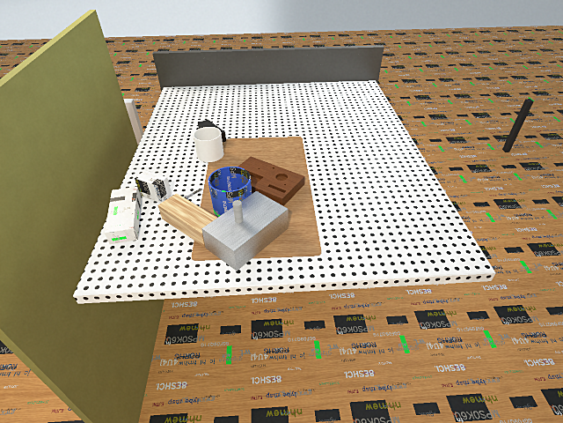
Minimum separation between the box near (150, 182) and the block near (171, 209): 42 mm
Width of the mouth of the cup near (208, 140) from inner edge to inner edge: 68 mm
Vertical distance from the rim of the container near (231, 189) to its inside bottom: 74 mm
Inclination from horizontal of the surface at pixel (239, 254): 90 deg
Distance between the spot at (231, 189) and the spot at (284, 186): 120 mm
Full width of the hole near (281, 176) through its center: 29 mm
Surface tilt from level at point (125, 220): 0 deg
